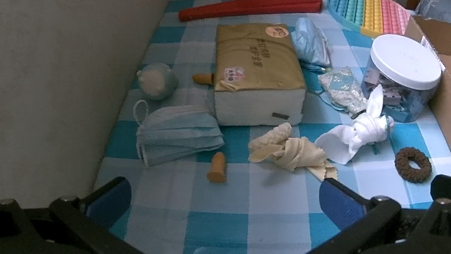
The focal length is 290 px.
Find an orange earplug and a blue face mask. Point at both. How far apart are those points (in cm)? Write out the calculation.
Orange earplug: pixel (217, 167), depth ≈ 27.4 cm
Blue face mask: pixel (174, 134), depth ≈ 28.3 cm
Offset in the image plane ≈ 5.2 cm
Depth offset = 28.3 - 27.4 = 0.9 cm
Distance = √(offset in the image plane² + depth offset²) = √(5.2² + 0.9²) = 5.3 cm
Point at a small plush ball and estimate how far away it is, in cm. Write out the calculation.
Pixel: (156, 81)
Edge pixels: (147, 64), (167, 98)
Span in pixels = √((167 - 147)² + (98 - 64)²) = 39 px
Physical span ≈ 4.8 cm
Depth = focal length · physical span / span in pixels = 290 · 4.8 / 39 = 35.7 cm
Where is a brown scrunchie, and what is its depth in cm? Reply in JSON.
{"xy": [413, 164], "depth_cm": 27.0}
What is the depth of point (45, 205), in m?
0.197
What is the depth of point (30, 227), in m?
0.065
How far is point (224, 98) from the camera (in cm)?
29.2
